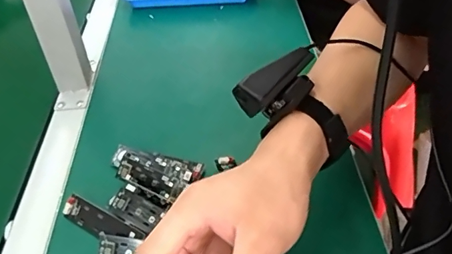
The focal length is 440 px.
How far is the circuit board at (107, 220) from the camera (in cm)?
40.7
